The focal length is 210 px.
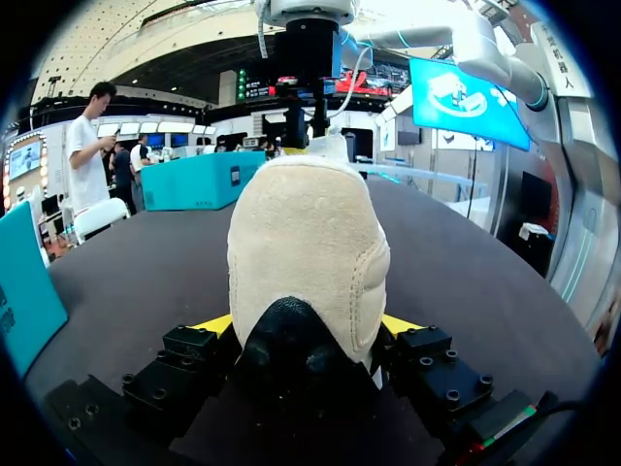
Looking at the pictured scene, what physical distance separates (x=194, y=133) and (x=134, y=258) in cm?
799.1

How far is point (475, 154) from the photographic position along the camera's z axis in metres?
1.276

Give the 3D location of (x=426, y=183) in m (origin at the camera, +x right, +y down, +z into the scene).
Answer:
(2.817, -1.290, 4.225)

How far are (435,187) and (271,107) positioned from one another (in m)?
5.639

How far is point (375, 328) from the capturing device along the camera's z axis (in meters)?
0.074

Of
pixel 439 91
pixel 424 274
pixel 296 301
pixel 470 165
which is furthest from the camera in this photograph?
pixel 470 165

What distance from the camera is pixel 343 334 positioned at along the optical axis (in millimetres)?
65

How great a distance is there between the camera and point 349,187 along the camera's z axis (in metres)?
0.068

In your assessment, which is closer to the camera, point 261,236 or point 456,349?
point 261,236

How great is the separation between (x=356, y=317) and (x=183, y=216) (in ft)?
1.569

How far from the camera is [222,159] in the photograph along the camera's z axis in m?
0.455

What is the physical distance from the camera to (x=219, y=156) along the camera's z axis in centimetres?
43.9

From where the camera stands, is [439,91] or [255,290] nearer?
[255,290]

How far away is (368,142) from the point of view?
613.7 cm

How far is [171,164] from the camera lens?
1.398 ft

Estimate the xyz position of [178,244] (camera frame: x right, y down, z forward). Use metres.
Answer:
(-0.211, 0.010, 0.284)

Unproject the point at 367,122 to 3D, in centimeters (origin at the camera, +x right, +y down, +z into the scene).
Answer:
(201.3, -395.7, 607.8)

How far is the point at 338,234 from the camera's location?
2.62 inches

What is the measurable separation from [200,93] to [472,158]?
824.9 centimetres

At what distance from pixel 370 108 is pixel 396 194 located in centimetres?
691.7

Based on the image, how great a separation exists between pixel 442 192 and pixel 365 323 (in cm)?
464.4

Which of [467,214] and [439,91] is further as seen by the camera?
[467,214]

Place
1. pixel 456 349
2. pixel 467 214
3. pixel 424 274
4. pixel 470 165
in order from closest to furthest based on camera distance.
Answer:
pixel 456 349, pixel 424 274, pixel 467 214, pixel 470 165
